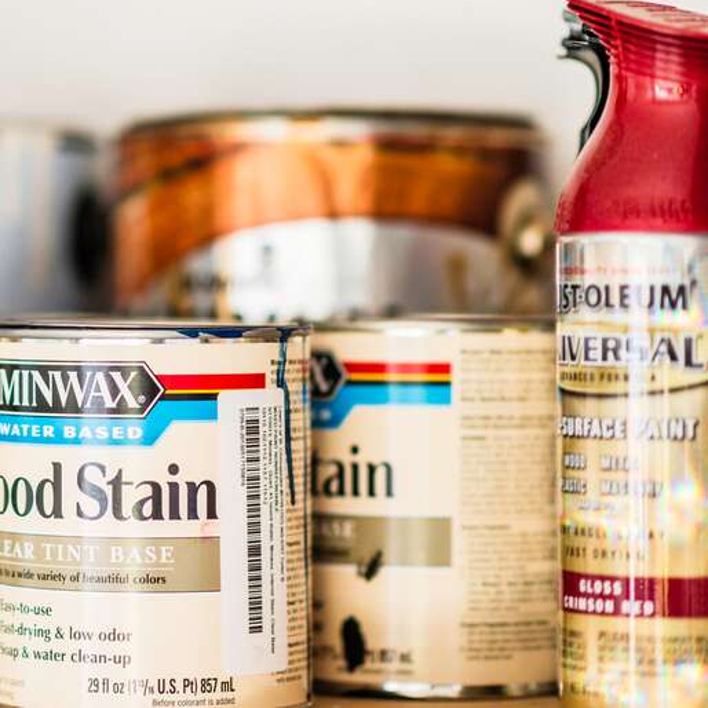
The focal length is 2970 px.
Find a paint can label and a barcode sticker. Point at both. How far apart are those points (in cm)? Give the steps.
Paint can label: at (433, 508), depth ≈ 101.7 cm
Barcode sticker: at (252, 528), depth ≈ 96.6 cm
Difference across the image ≈ 6.7 cm
Depth difference = 101.7 − 96.6 = 5.1 cm
Straight-line distance = √(difference across the image² + depth difference²) = √(6.7² + 5.1²) = 8.4 cm
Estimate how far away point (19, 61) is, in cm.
129.1
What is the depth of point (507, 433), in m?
1.02
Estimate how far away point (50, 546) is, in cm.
96.5
